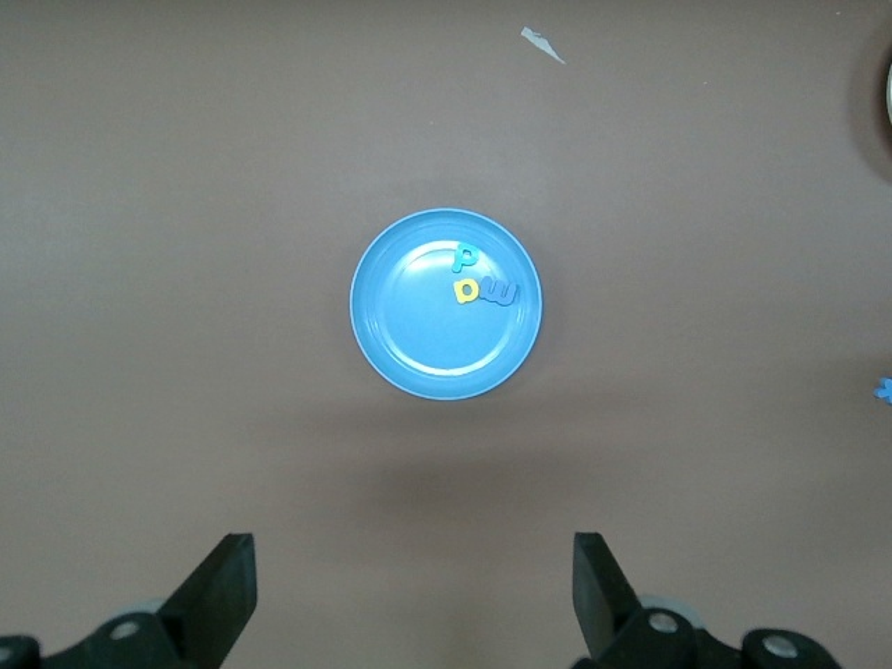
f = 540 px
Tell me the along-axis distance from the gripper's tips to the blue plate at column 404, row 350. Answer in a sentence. Projected onto the approach axis, the distance from the fingertips to the blue plate at column 404, row 350 comes to 416 mm.
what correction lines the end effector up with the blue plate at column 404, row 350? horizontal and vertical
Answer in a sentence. The in-plane displacement between the gripper axis and the blue plate at column 404, row 350 amounts to 39 mm left and 15 mm up.
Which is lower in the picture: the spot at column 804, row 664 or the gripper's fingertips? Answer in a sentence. In the picture, the spot at column 804, row 664 appears lower than the gripper's fingertips.
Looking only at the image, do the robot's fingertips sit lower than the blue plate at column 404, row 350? Yes.
